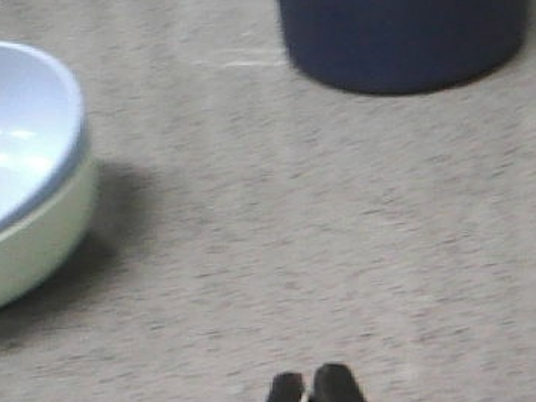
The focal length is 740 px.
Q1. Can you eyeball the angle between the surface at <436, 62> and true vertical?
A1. 2 deg.

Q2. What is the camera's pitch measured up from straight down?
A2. 52 deg.

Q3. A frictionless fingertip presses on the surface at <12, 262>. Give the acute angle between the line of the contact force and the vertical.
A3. 76 deg.

